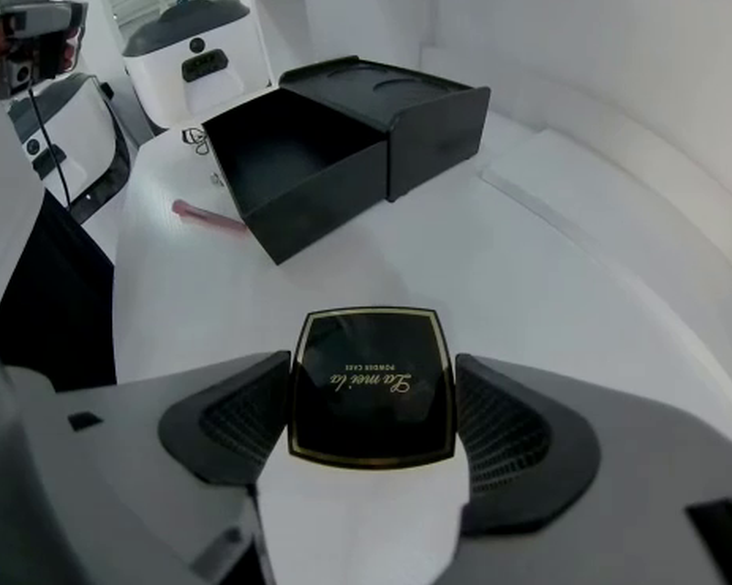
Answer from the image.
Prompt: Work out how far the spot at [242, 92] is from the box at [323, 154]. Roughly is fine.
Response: About 81 centimeters

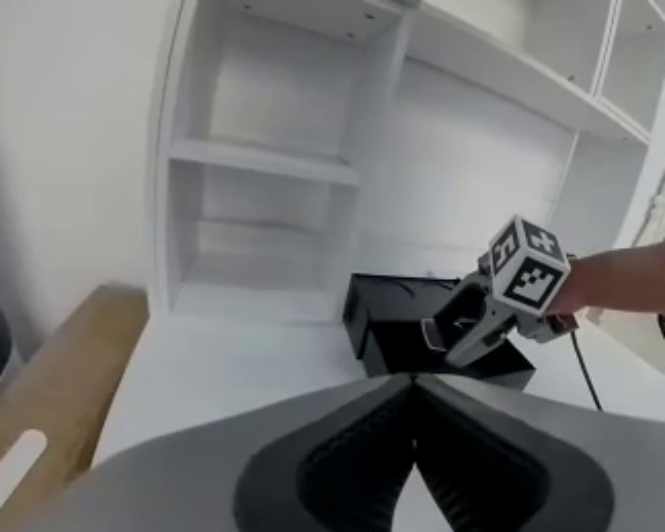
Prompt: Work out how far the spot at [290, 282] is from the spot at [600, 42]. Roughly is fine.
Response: About 78 centimeters

